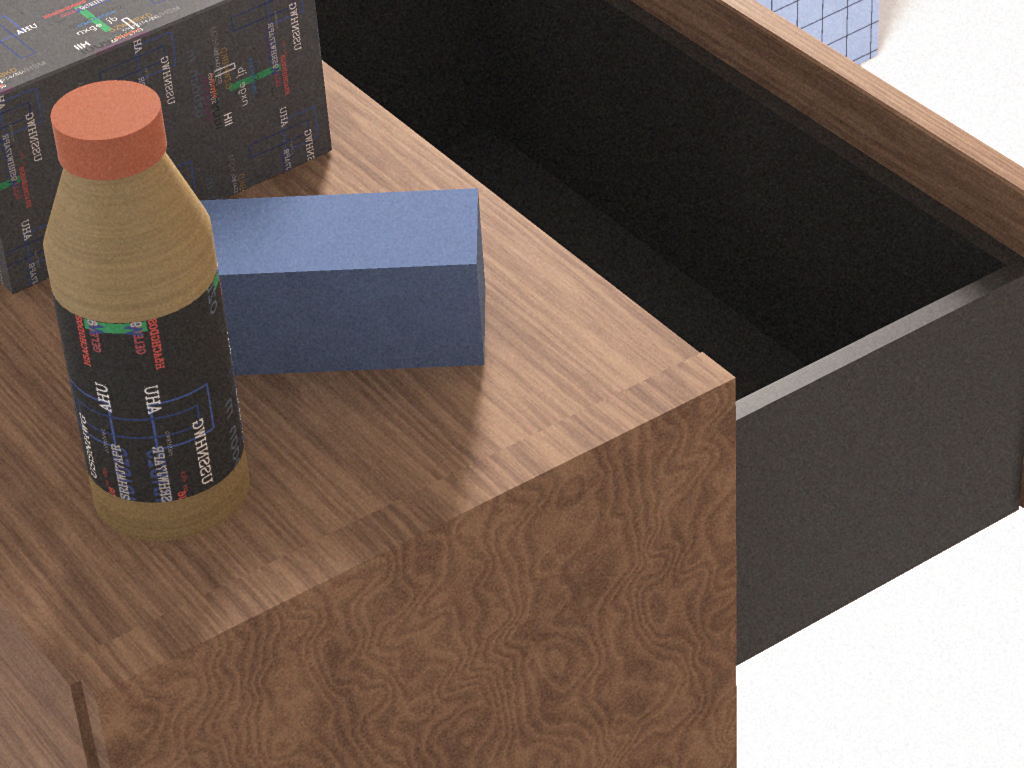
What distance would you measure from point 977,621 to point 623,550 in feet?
6.575

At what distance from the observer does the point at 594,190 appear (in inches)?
47.08

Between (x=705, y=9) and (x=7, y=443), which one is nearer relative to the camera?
(x=7, y=443)

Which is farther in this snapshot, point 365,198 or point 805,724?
point 805,724

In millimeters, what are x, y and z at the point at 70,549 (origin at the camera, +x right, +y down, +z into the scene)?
(-131, 49, 802)

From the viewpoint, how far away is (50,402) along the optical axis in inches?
33.79

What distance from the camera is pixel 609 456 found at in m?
0.832

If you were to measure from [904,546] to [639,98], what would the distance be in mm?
241

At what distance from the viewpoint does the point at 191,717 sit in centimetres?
78.0

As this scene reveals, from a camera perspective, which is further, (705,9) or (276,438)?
(705,9)

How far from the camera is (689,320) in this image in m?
1.132

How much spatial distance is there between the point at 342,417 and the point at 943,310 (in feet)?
0.754

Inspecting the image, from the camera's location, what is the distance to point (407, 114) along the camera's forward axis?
1.220 metres

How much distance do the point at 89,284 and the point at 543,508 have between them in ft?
0.533

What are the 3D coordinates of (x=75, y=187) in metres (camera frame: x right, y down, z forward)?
(-0.119, -0.054, 0.741)

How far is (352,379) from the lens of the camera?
859 mm

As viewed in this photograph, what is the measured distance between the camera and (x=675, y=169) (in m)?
1.130
